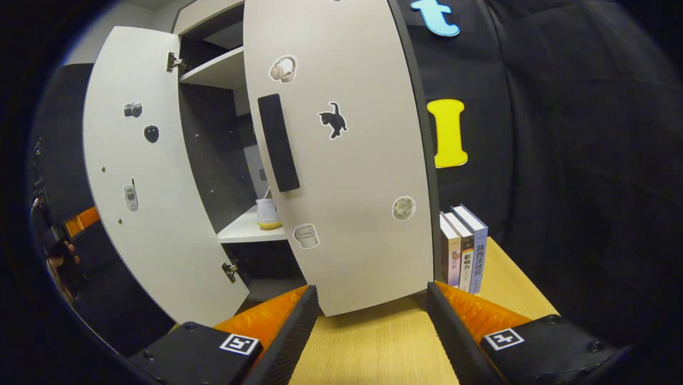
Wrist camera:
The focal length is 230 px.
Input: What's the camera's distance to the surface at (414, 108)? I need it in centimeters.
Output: roughly 31.9 cm
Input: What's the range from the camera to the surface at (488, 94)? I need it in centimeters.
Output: roughly 69.6 cm
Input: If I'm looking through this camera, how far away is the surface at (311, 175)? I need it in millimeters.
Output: roughly 339 mm
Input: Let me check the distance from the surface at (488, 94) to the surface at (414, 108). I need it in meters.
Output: roughly 0.679 m
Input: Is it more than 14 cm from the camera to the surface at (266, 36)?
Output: yes
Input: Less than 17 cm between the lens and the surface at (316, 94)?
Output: no
